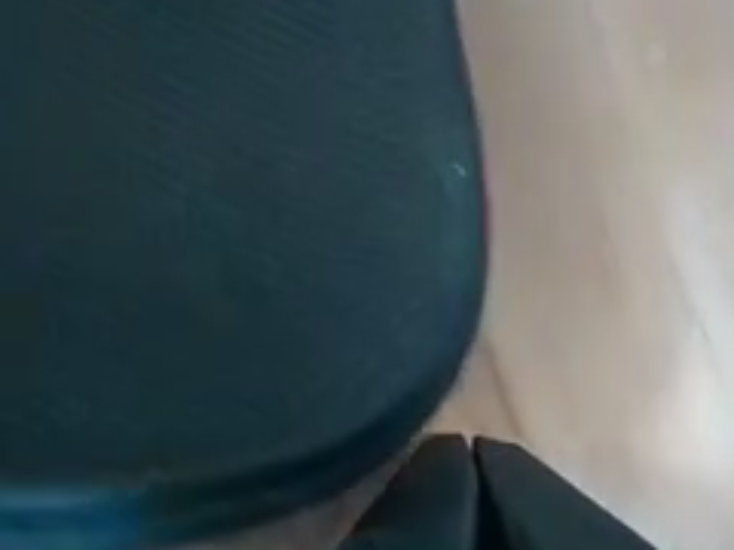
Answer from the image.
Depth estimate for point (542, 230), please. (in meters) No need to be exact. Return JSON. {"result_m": 0.13}
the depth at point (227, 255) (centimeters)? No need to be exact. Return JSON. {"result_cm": 10}
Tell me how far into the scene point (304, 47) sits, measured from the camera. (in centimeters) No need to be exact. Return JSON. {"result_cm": 11}
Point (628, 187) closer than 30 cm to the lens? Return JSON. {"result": true}
